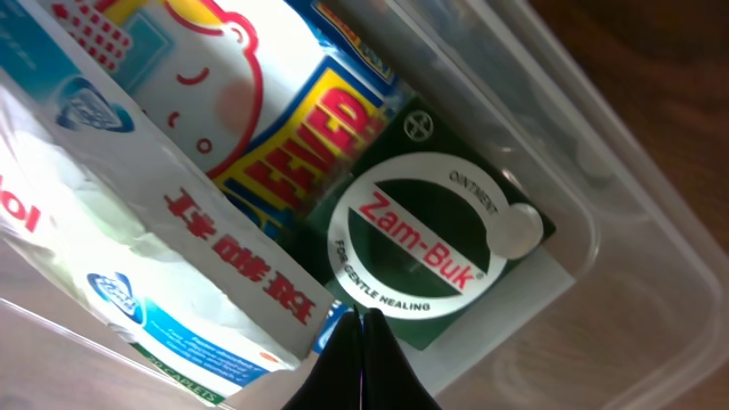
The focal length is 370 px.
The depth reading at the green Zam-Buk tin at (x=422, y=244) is 12 centimeters.
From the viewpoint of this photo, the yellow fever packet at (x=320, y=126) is 12 centimeters away.
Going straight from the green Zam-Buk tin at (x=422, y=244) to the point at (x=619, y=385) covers 20 centimeters.
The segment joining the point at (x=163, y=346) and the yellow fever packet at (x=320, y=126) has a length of 8 centimeters.
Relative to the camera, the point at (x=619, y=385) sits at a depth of 22 centimeters.
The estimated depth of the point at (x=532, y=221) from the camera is 12 centimeters.
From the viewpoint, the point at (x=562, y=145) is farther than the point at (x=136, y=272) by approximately 7 centimeters.
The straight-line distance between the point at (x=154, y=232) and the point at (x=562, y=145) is 16 centimeters.
